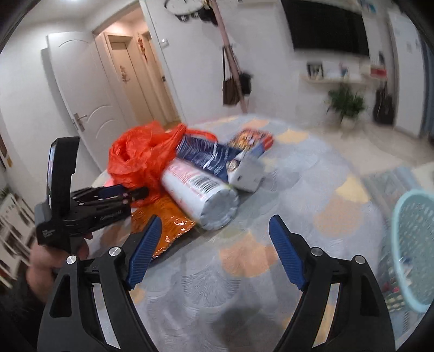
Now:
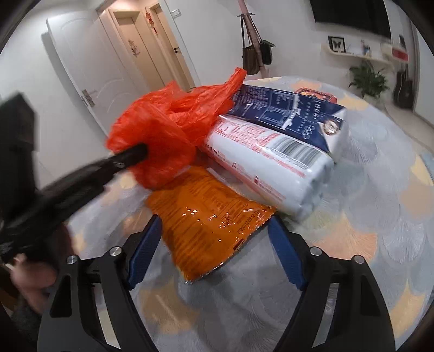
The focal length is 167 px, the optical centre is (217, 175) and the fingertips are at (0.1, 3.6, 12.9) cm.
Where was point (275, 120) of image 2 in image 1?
[200, 162]
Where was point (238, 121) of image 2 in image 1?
[181, 162]
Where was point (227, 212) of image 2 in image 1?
[167, 224]
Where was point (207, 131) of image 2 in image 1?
[161, 169]
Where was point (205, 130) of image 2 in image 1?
[157, 168]
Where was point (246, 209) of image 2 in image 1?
[178, 222]
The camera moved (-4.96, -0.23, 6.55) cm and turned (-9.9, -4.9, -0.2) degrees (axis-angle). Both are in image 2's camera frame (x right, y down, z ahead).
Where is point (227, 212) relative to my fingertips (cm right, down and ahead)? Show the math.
Match in image 1: (167, 224)
Lens distortion: too large to triangulate
Depth by eye ≈ 11.8 cm
Right of the camera = (x − centre x) × depth ÷ focal length = (227 − 217) × 11.8 ÷ 167 = 0.7 cm
Down from the camera = (y − centre y) × depth ÷ focal length = (212 − 175) × 11.8 ÷ 167 = 2.6 cm
From the fingertips = (right, down, depth) − fingertips = (0.7, 2.6, 11.8) − (0.1, 3.6, 12.9) = (0.6, -1.0, -1.1) cm
Between the fingers? maybe
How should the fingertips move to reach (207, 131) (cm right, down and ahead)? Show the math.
Match in image 1: (161, 169)
Lens distortion: too large to triangulate
Depth by eye ≈ 15.1 cm
Right of the camera = (x − centre x) × depth ÷ focal length = (207 − 217) × 15.1 ÷ 167 = -0.9 cm
Down from the camera = (y − centre y) × depth ÷ focal length = (131 − 175) × 15.1 ÷ 167 = -4.0 cm
From the fingertips = (right, down, depth) − fingertips = (-0.9, -4.0, 15.1) − (0.1, 3.6, 12.9) = (-1.0, -7.6, 2.2) cm
Between the fingers? no
